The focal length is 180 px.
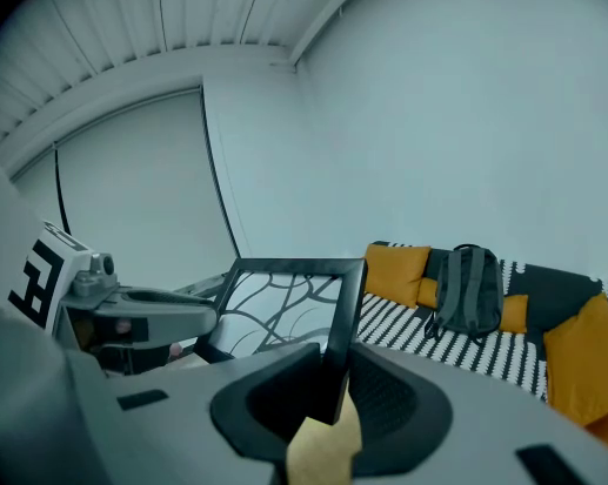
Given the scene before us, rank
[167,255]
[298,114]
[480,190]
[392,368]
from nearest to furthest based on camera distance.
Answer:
[392,368]
[480,190]
[167,255]
[298,114]

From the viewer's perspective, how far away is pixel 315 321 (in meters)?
0.116

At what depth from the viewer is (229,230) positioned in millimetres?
1820

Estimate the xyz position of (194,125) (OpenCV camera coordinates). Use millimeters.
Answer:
(-1169, -1234, 1586)

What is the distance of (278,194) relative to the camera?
181.6 centimetres

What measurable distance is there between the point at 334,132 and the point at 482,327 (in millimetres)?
1852

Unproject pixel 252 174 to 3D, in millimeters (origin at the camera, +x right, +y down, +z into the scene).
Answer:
(-519, -675, 1713)

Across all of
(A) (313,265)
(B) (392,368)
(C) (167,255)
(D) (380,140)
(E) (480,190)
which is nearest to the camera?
(B) (392,368)

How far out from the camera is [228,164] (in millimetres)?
1629

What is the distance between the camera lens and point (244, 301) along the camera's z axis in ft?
0.487

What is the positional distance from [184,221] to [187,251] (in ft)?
1.001

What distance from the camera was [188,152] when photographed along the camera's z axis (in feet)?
5.257

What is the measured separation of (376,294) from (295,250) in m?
1.054

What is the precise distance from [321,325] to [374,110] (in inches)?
59.50

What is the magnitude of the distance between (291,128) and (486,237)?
1987 mm

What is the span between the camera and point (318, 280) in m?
0.130

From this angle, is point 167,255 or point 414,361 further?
point 167,255

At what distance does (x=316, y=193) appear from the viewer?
1955mm

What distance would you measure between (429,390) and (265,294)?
0.422 ft

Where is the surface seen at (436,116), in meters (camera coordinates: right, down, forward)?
(0.712, -0.741, 0.723)

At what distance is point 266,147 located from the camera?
5.655 feet

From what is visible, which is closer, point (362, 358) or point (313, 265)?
point (362, 358)

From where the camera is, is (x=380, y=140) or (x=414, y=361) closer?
(x=414, y=361)
